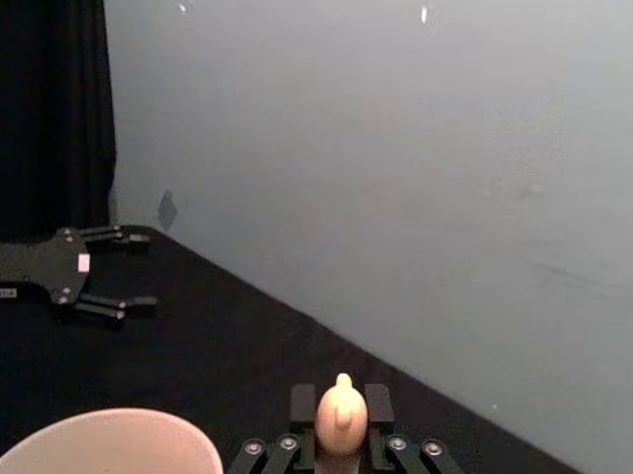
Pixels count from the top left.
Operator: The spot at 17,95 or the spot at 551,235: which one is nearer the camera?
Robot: Going with the spot at 551,235.
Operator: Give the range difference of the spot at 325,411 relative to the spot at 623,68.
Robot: Depth difference is -21.8 centimetres.
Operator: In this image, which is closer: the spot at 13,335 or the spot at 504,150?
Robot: The spot at 504,150, by the look of it.
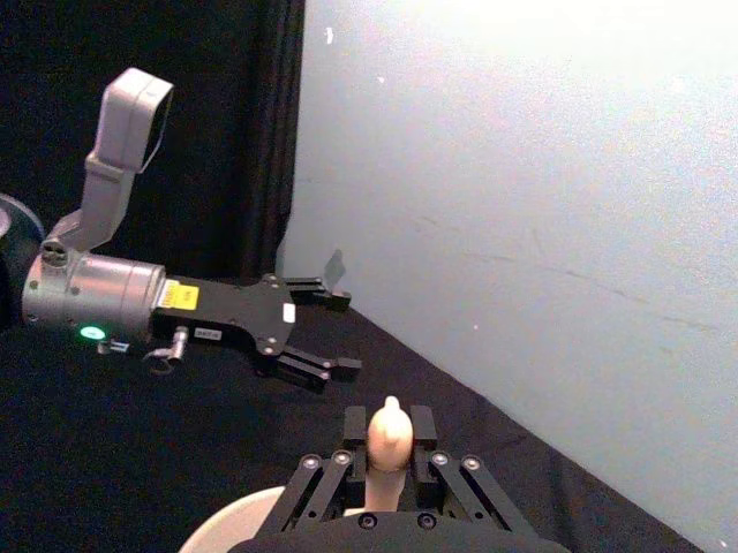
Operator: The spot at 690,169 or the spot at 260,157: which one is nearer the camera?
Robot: Going with the spot at 690,169.
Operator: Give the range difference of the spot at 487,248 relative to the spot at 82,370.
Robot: Depth difference is 8.4 centimetres.
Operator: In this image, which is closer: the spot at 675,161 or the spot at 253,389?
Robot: The spot at 675,161, by the look of it.
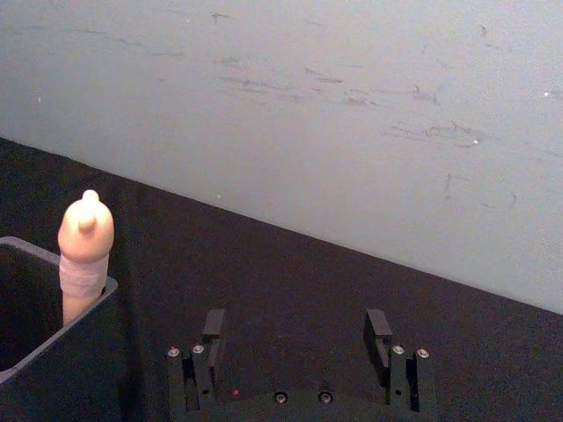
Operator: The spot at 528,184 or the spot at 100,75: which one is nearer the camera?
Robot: Going with the spot at 528,184.
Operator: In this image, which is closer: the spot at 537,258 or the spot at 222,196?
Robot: The spot at 537,258, by the look of it.
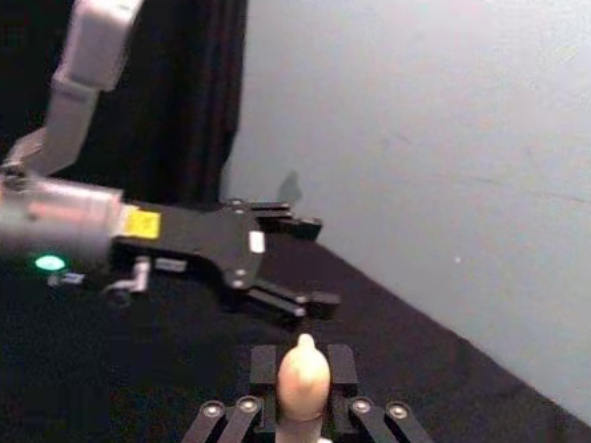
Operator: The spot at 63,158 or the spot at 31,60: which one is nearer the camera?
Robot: Going with the spot at 63,158.
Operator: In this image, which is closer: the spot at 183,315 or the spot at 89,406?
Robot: The spot at 89,406, by the look of it.
